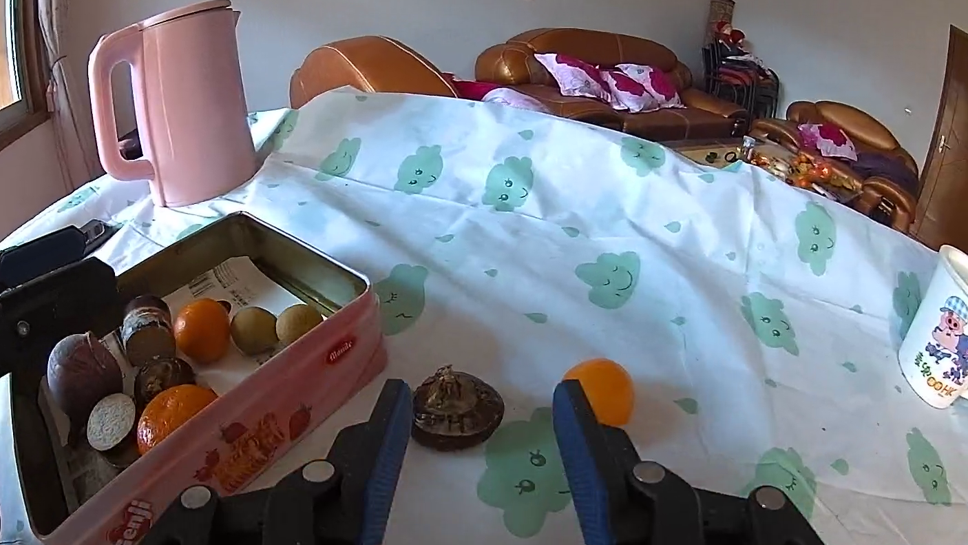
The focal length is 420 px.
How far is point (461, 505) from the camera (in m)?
0.15
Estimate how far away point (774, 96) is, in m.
3.02
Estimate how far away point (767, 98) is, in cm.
301.4
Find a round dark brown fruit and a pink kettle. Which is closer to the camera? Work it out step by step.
Round dark brown fruit: pixel (457, 408), depth ≈ 16.8 cm
Pink kettle: pixel (182, 54), depth ≈ 29.7 cm
Comparison: 16.8 < 29.7
Closer to the camera: round dark brown fruit
